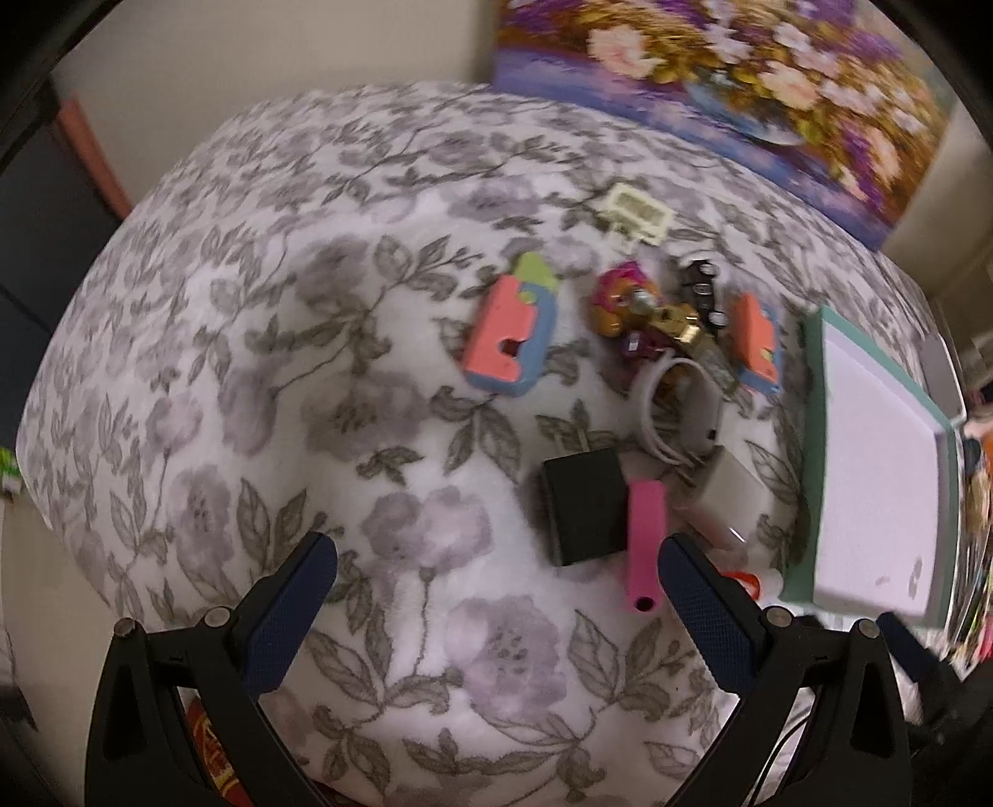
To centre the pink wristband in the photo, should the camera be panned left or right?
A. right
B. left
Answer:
A.
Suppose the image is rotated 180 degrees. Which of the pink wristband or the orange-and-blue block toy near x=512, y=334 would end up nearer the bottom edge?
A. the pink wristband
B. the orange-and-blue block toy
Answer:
B.
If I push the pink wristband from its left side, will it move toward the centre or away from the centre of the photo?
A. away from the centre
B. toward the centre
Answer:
A.
